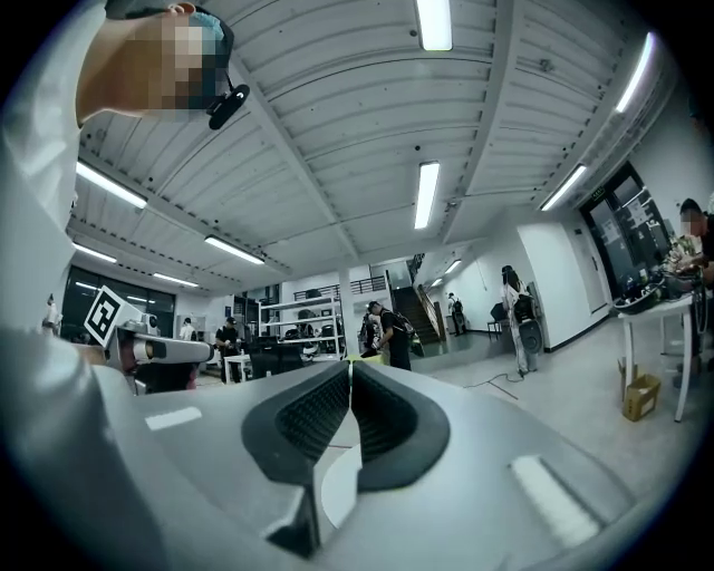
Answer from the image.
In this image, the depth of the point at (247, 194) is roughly 208.8 centimetres.
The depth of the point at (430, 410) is 5.7 centimetres.
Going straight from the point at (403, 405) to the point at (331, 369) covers 4.6 centimetres.
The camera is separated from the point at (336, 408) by 8.9 centimetres.
